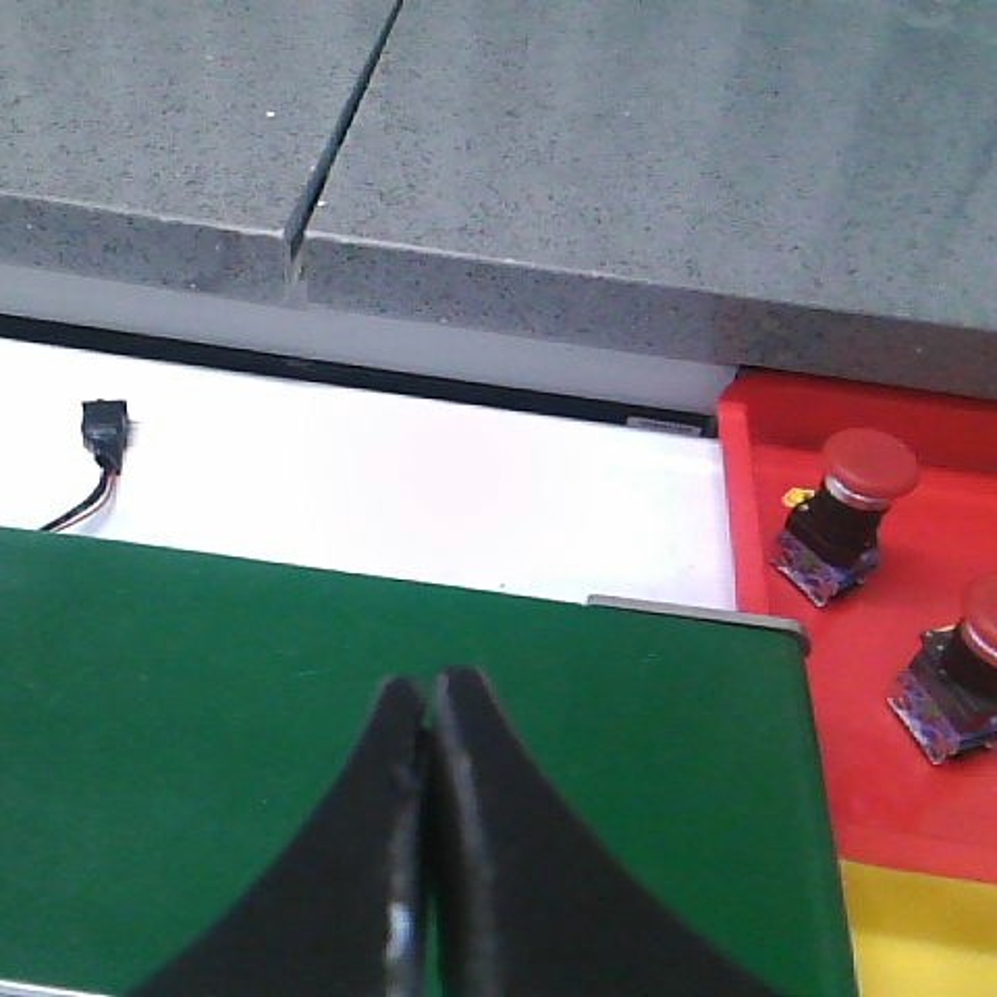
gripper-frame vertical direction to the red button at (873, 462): Down
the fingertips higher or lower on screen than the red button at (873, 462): Lower
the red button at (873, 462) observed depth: 41.1 cm
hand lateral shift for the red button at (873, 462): Right 17.4 cm
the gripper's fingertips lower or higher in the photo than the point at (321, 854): Higher
